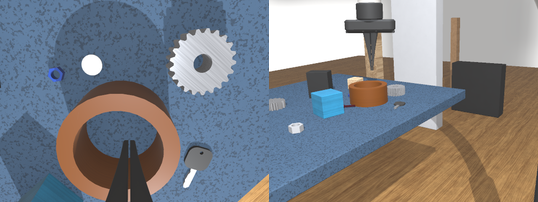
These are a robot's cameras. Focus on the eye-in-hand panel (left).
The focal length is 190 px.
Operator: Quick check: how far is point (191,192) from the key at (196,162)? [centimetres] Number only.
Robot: 4.5
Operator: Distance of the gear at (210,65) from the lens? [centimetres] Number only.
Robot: 16.7
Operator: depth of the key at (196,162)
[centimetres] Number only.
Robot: 21.6
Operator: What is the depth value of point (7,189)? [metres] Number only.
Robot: 0.232
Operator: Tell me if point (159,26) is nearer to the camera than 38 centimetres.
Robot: yes
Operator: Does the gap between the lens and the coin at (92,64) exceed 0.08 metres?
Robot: yes
